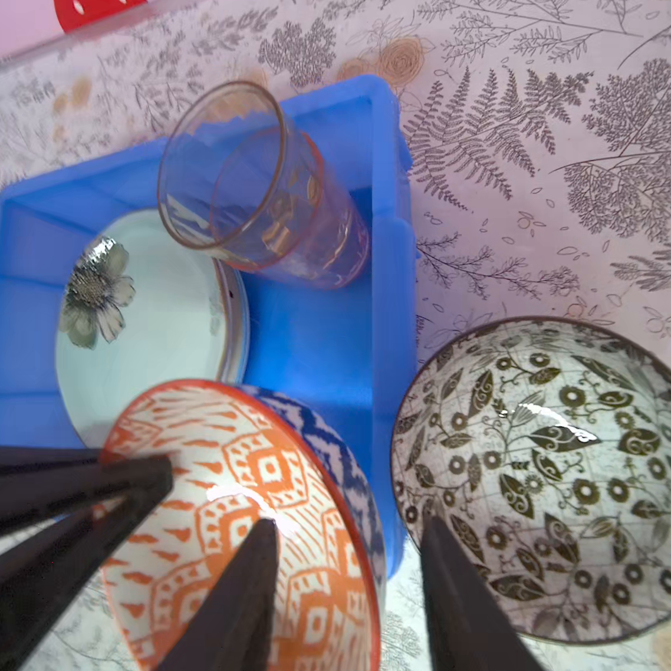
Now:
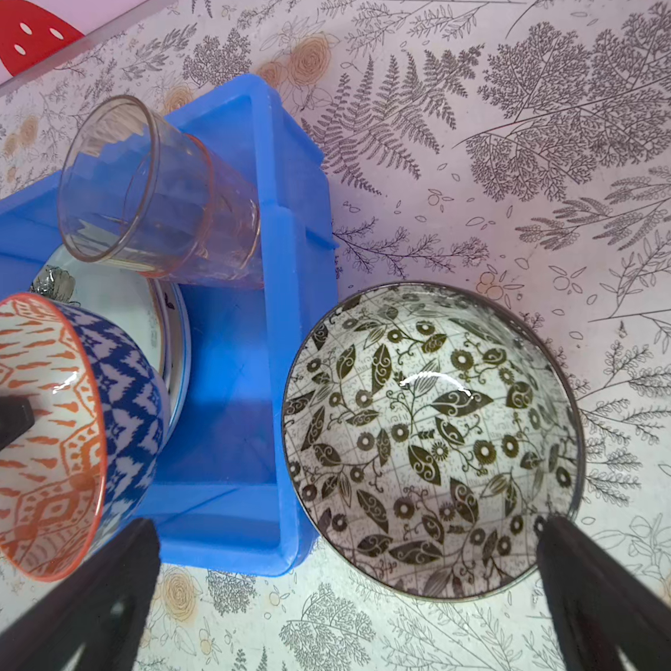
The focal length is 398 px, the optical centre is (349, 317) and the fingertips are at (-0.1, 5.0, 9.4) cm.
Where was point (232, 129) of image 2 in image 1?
[342, 129]
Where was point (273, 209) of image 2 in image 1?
[391, 219]
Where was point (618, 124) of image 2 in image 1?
out of view
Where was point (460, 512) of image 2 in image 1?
[557, 550]
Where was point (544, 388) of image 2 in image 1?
out of view
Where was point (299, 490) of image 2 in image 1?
[402, 511]
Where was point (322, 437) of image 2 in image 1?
[421, 457]
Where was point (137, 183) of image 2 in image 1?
[230, 170]
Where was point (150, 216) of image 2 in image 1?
[268, 212]
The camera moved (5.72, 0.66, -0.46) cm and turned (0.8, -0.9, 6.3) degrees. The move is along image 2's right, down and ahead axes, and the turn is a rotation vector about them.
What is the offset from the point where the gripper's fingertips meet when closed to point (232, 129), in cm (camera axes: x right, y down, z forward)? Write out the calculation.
Same point in image 1: (342, 129)
Lens distortion: small
Corrected for the turn = (342, 129) rotated by (-0.8, 0.9, -6.3) degrees = (328, 137)
Disparity in x = 328 - 232 = 96 px
Pixels from centre = 328 - 349 = -21 px
Depth = (focal length × move right - pixels from centre × move ahead) / disparity = (398 × 5.72 - (-21) × (-0.46)) / 96 = (2276.56 - 9.66) / 96 = 2266.9 / 96 = 23.6 cm
Right of the camera ≈ -6.9 cm
Down from the camera ≈ -10.4 cm
From the fingertips = (right, down, depth) - fingertips = (-6.9, -10.4, 23.6) - (-0.1, 5.0, 9.4) = (-6.8, -15.4, 14.2) cm
Would the fingertips close on that exact spot? no
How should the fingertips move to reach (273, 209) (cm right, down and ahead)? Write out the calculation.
Same point in image 1: (391, 219)
Lens distortion: small
Corrected for the turn = (391, 219) rotated by (-0.8, 0.9, -6.3) degrees = (386, 220)
Disparity in x = 386 - 273 = 113 px
Pixels from centre = 386 - 349 = 37 px
Depth = (focal length × move right - pixels from centre × move ahead) / disparity = (398 × 5.72 - 37 × (-0.46)) / 113 = (2276.56 - (-17.02)) / 113 = 2293.58 / 113 = 20.3 cm
Right of the camera ≈ -3.9 cm
Down from the camera ≈ -5.2 cm
From the fingertips = (right, down, depth) - fingertips = (-3.9, -5.2, 20.3) - (-0.1, 5.0, 9.4) = (-3.8, -10.2, 10.9) cm
Would the fingertips close on that exact spot? no
